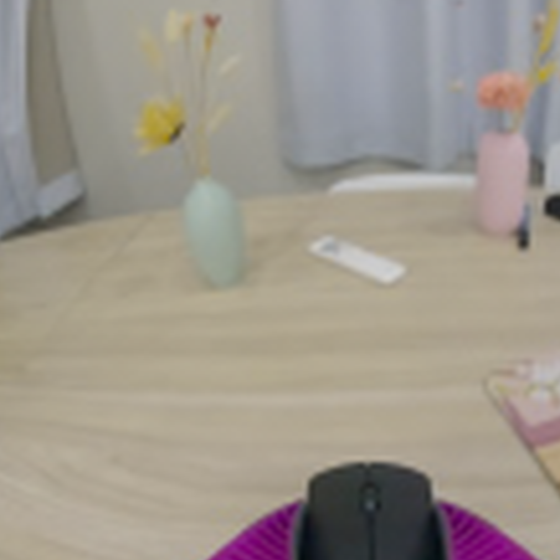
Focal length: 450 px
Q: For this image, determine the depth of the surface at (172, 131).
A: Around 471mm.
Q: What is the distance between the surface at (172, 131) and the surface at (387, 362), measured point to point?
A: Around 335mm.
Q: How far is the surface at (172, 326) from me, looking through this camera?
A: Around 515mm.
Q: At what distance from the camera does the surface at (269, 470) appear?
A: Around 319mm.
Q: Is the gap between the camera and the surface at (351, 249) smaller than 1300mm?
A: Yes.
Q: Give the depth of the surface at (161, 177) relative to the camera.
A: Around 1296mm.
